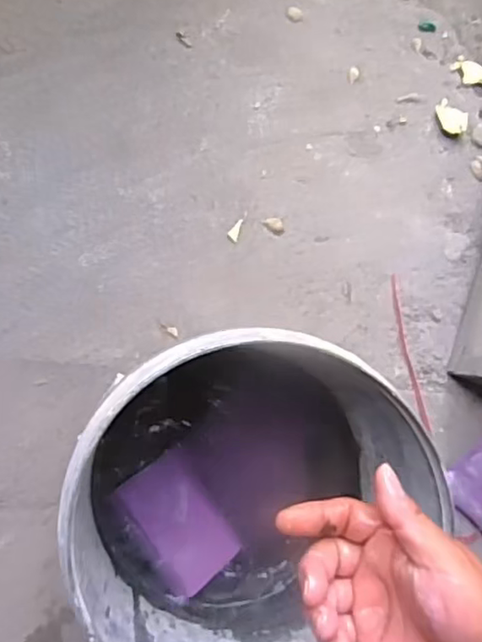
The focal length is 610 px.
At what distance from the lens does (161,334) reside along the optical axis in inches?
32.23

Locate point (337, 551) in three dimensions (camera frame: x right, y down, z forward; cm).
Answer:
(5.7, 13.8, 37.0)

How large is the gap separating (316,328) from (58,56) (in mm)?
554

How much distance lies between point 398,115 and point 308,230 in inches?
10.31

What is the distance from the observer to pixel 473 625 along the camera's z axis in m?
0.314

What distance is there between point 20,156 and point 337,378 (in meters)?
0.547

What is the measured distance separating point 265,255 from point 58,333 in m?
0.313

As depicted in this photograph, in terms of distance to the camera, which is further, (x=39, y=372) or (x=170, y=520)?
(x=39, y=372)

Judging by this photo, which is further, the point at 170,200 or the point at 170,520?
the point at 170,200

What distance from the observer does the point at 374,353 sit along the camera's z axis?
901 millimetres

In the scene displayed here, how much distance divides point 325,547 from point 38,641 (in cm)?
59.7

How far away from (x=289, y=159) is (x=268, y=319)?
253 mm

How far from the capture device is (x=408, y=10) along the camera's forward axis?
3.599 ft

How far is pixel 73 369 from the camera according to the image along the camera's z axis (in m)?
0.802

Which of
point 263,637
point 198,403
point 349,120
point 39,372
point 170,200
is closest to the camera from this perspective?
point 263,637

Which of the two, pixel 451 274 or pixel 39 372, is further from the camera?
pixel 451 274

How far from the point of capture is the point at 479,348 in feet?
2.824

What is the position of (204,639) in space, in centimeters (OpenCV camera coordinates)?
(-3.6, 30.7, 58.2)

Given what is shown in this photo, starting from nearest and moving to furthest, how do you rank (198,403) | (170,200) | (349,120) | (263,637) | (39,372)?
(263,637) < (198,403) < (39,372) < (170,200) < (349,120)

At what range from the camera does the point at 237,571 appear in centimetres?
66.3

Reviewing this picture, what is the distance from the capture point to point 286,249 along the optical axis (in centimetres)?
89.5

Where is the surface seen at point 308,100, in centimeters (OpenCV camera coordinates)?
(10.4, -34.5, 97.0)

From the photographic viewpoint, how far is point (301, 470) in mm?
713
